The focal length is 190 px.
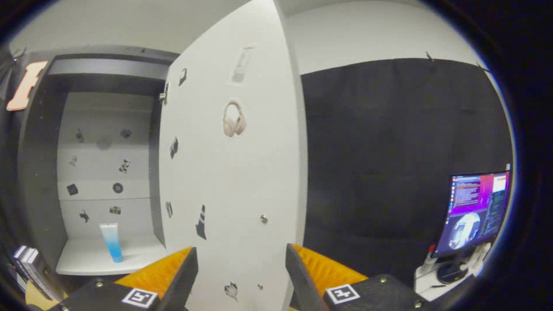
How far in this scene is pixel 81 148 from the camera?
1.248 ft

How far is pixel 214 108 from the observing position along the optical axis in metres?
0.236

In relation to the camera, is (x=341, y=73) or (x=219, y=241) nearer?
(x=219, y=241)

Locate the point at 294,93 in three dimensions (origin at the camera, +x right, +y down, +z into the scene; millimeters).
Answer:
(17, -63, 160)

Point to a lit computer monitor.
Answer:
(477,213)

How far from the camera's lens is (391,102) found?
751mm

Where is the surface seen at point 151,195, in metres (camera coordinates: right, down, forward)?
(-0.431, 0.153, 0.544)

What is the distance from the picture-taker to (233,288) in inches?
7.47

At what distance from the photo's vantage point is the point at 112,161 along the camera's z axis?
472 mm

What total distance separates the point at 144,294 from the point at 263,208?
133 millimetres

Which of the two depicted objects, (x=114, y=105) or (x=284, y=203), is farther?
(x=114, y=105)

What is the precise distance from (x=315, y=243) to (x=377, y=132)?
2.308ft

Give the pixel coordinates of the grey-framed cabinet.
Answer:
(100, 177)

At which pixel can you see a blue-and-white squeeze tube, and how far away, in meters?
(111,242), 0.281 meters

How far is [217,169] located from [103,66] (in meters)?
0.447

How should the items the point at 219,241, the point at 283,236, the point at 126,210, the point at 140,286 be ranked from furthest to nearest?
the point at 126,210 → the point at 219,241 → the point at 283,236 → the point at 140,286

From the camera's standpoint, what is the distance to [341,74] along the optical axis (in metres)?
0.921

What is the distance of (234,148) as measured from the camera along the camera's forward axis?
0.672 ft

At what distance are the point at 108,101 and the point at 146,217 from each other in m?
0.529

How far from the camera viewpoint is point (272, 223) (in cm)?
16.3
